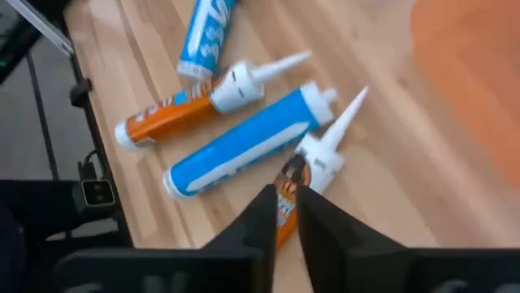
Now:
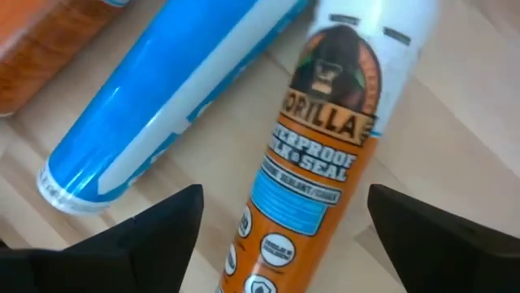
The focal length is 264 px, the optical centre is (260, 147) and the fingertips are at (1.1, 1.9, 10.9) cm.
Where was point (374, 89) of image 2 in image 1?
[307, 180]
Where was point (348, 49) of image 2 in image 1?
[301, 163]
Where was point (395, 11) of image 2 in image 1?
[321, 154]
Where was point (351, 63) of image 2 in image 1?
[300, 168]
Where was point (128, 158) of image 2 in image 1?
[204, 178]
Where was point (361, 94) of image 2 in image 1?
[302, 181]
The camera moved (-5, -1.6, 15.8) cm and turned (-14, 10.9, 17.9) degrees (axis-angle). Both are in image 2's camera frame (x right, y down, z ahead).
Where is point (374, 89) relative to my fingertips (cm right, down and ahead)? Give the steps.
Match in image 1: (307, 180)
Lens distortion: small
Without the rotation = (307, 180) rotated by (14, -10.9, -17.9) degrees = (255, 108)
Parallax in x = 255 - 374 = -119 px
Pixels from centre = 255 - 260 = -5 px
Depth = (focal length · move right - pixels from centre · move ahead) / parallax = (264 · (-5) - (-5) · 15.8) / (-119) = (-1320 - (-79)) / (-119) = -1241 / (-119) = 10.4 cm
Right of the camera = (x - centre x) · depth / focal length = (374 - 260) · 10.4 / 264 = 4.5 cm
Down from the camera = (y - centre y) · depth / focal length = (89 - 147) · 10.4 / 264 = -2.3 cm
From the fingertips = (right, down, depth) - fingertips = (4.5, -2.3, 10.4) - (1.1, 1.9, 10.9) = (3.4, -4.2, -0.5) cm
Would closing now pinch that exact spot? no
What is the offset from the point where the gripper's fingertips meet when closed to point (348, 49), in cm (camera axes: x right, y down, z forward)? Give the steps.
Match in image 1: (301, 163)
Lens distortion: small
Without the rotation = (301, 163) rotated by (14, -10.9, -17.9) degrees = (244, 93)
Parallax in x = 244 - 348 = -104 px
Pixels from centre = 244 - 260 = -16 px
Depth = (focal length · move right - pixels from centre · move ahead) / parallax = (264 · (-5) - (-16) · 15.8) / (-104) = (-1320 - (-252.8)) / (-104) = -1067.2 / (-104) = 10.3 cm
Right of the camera = (x - centre x) · depth / focal length = (348 - 260) · 10.3 / 264 = 3.4 cm
Down from the camera = (y - centre y) · depth / focal length = (49 - 147) · 10.3 / 264 = -3.8 cm
From the fingertips = (right, down, depth) - fingertips = (3.4, -3.8, 10.3) - (1.1, 1.9, 10.9) = (2.3, -5.7, -0.6) cm
Would closing now pinch that exact spot? no
